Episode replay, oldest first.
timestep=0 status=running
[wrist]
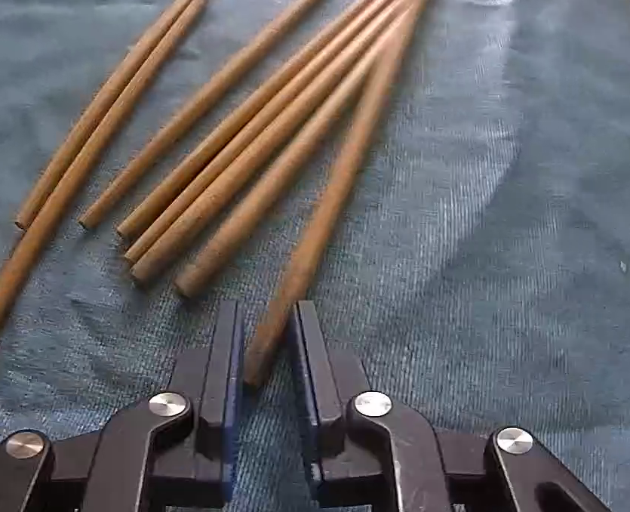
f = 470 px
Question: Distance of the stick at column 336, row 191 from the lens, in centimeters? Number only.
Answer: 15.1

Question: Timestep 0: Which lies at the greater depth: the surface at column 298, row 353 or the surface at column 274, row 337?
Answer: surface at column 274, row 337

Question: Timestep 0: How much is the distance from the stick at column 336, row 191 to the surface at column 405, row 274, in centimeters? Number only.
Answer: 3.5

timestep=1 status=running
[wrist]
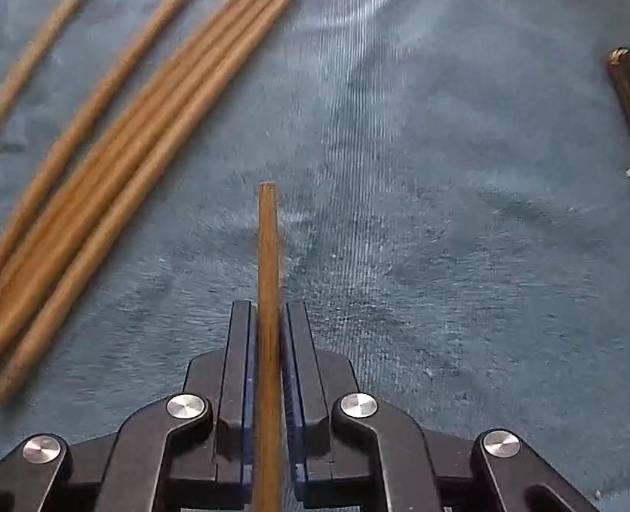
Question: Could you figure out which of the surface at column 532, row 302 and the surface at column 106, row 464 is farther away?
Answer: surface at column 532, row 302

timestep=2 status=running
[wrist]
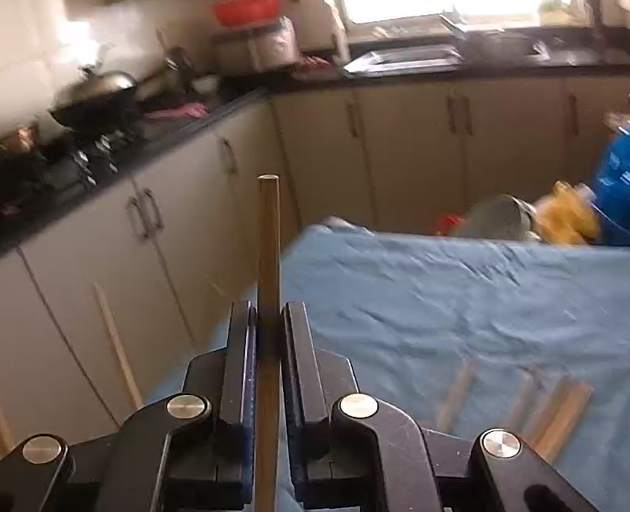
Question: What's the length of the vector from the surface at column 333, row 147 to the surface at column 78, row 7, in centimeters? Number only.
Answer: 116.0

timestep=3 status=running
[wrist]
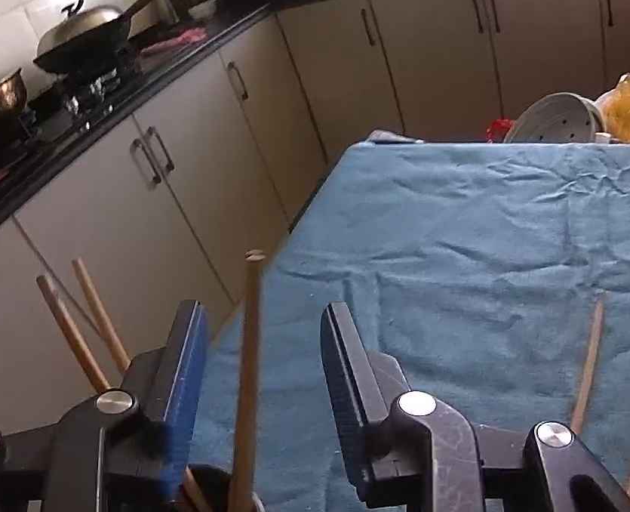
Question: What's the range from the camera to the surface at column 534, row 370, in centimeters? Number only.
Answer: 30.6

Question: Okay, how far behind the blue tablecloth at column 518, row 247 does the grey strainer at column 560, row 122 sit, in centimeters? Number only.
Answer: 36.0

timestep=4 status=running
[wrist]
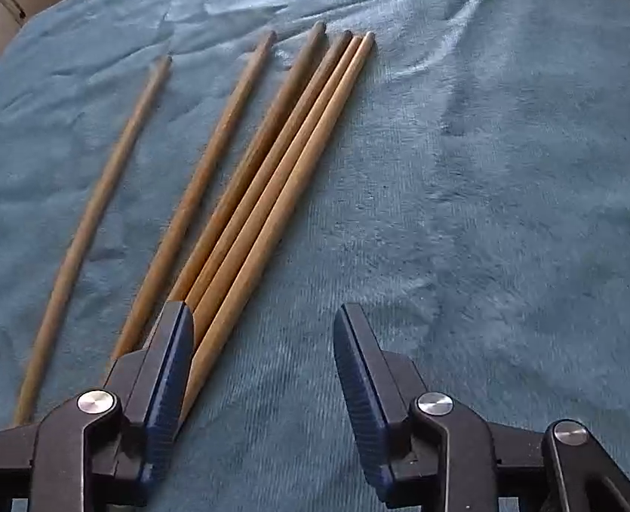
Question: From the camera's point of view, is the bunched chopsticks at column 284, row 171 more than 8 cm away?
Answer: Yep.

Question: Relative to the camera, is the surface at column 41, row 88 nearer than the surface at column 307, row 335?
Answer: Nope.

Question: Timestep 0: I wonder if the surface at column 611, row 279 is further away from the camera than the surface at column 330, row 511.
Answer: Yep.

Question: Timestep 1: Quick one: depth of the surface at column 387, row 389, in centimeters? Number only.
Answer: 14.7

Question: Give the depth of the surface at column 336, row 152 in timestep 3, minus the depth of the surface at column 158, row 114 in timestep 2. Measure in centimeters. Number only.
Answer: 28.6

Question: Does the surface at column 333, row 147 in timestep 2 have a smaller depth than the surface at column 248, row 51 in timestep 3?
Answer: Nope.

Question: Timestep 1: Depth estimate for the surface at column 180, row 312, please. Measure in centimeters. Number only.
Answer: 15.6

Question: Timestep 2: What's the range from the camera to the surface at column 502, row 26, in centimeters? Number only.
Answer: 164.3

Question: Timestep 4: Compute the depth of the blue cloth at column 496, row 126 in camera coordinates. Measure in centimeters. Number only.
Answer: 17.2

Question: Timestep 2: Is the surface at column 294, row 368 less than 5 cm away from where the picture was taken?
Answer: Nope.

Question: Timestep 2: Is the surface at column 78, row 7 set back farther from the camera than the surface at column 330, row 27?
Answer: Nope.

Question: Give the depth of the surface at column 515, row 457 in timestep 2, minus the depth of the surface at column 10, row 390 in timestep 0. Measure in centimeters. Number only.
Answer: -4.5

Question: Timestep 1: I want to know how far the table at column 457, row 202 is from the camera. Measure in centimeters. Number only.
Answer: 17.0

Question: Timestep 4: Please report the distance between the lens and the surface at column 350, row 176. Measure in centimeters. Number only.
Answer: 18.3

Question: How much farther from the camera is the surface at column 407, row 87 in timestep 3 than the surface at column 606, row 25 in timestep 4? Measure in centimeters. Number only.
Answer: 131.4

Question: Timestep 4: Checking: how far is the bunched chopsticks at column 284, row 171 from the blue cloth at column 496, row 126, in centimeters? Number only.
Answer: 9.0

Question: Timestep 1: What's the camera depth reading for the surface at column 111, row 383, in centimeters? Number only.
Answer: 14.6

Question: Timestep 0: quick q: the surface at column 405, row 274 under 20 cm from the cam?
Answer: Yep.

